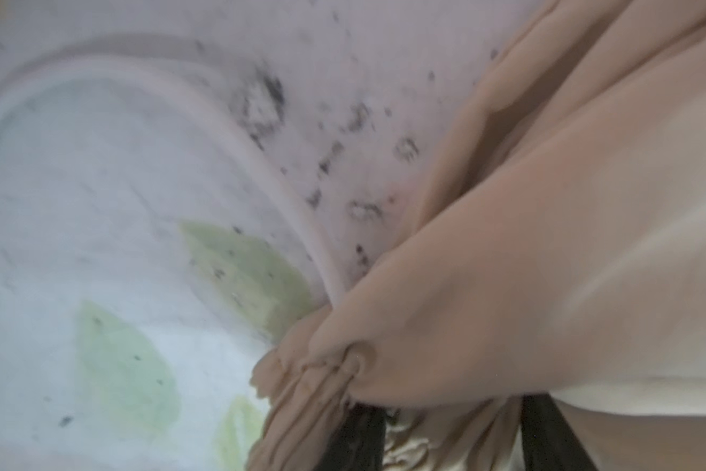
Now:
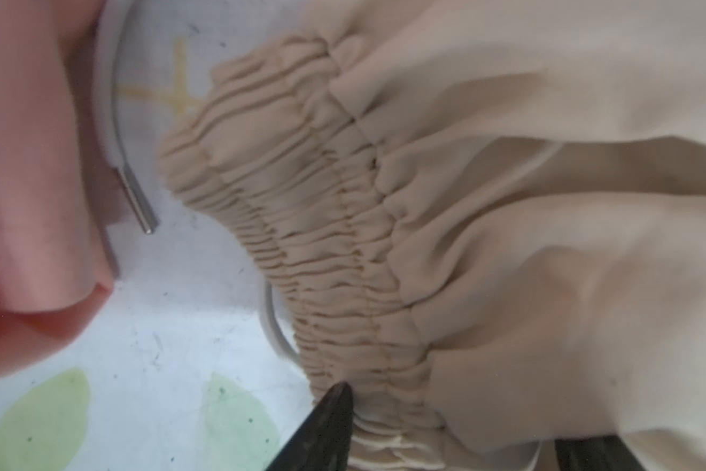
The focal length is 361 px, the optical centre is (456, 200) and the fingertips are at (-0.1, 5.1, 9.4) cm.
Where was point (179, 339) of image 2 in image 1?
[34, 256]
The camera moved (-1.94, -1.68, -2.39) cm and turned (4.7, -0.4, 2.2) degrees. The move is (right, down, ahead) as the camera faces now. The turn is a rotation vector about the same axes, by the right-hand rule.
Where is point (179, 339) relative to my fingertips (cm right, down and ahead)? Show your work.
In image 1: (34, 256)
Lens distortion: small
With the camera's turn undone = (34, 256) rotated by (-4.7, 0.4, -2.2) degrees = (35, 303)
Shift in x = 35 - 179 = -144 px
Pixels from centre = 35 - 456 = -421 px
Depth = (focal length × move right - pixels from centre × move ahead) / shift = (361 × (-1.94) - (-421) × (-2.39)) / (-144) = (-700.34 - 1006.19) / (-144) = -1706.53 / (-144) = 11.9 cm
Right of the camera ≈ -9.1 cm
Down from the camera ≈ 4.3 cm
From the fingertips = (right, down, depth) - fingertips = (-9.1, 4.3, 11.9) - (-0.1, 5.1, 9.4) = (-9.0, -0.8, 2.5) cm
If I closed now, would that point be between the fingertips? no
